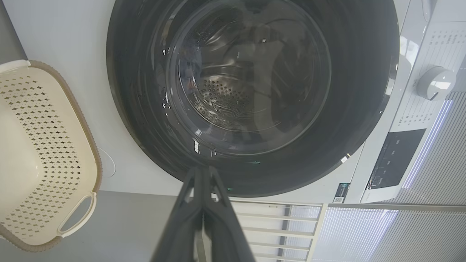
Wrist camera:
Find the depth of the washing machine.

about 39.9 centimetres

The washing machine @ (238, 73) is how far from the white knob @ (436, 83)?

about 31.4 centimetres

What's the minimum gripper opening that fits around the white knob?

about 5.2 centimetres

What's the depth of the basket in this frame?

about 41.3 centimetres

